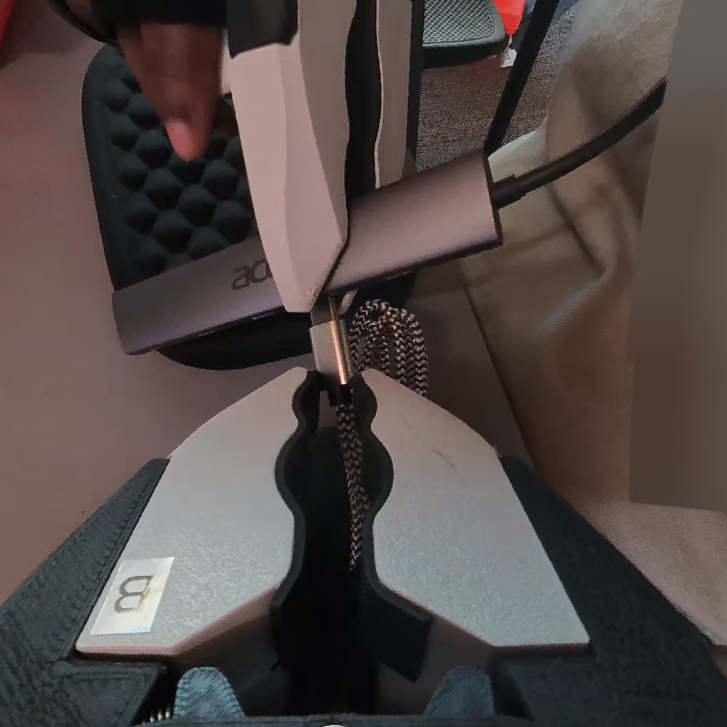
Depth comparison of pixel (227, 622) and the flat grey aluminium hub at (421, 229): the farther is the flat grey aluminium hub at (421, 229).
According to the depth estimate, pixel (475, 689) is 55 millimeters from the camera.
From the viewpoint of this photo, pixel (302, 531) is 77 millimeters away.
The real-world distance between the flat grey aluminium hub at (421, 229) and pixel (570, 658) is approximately 92 millimeters.
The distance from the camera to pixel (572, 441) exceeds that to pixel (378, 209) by 66 millimeters.
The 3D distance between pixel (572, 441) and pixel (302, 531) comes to 145 millimeters.
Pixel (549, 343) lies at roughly 196 millimeters from the camera.
